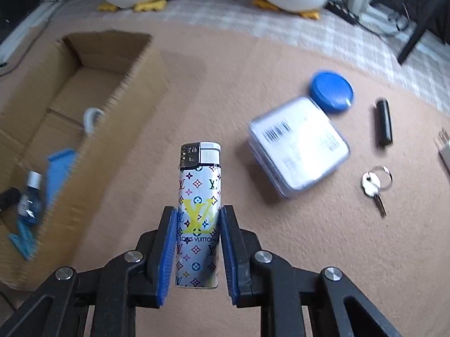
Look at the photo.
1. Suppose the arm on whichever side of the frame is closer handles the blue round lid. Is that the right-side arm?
yes
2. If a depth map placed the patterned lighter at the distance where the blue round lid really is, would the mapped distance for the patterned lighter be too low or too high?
too high
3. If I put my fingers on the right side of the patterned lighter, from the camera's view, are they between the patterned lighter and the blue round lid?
yes
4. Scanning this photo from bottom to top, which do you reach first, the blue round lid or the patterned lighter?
the patterned lighter
